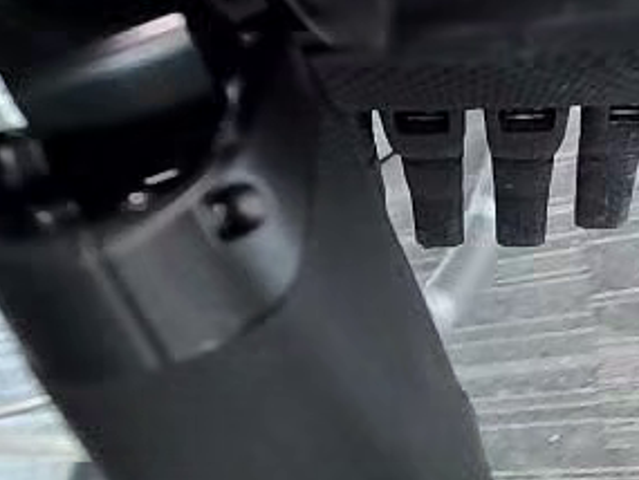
Q1. Give me the depth of the spot at [429, 7]. Round it.
A1. 0.06 meters

Q2. Check whether the distance from the camera to the spot at [191, 241] is below 0.03 meters. Write 1 for yes and 0 for no.
A2. 0

Q3. What depth does the camera see the spot at [619, 194] at? Round it.
A3. 0.14 meters

